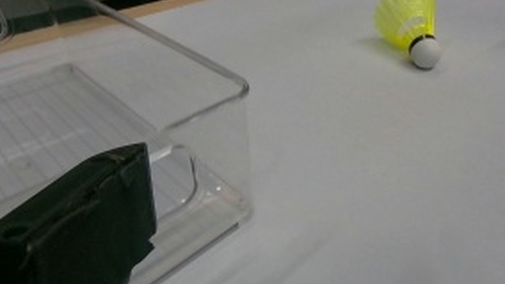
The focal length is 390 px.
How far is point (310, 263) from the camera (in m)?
0.19
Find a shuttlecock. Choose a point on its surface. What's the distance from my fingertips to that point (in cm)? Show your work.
Where the fingertips would meet: at (340, 171), depth: about 11.4 cm
Shuttlecock: at (406, 7), depth: about 36.6 cm
Ahead = object depth - fingertip depth = 36.6 - 11.4 = 25.2 cm
Right of the fingertips: about 8.4 cm
Down from the fingertips: about -13.9 cm
Distance = sqrt(ahead^2 + right^2 + down^2) = sqrt(25.2^2 + 8.4^2 + (-13.9)^2) = 30.0 cm
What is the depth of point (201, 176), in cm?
17.0
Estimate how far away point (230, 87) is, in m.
0.17
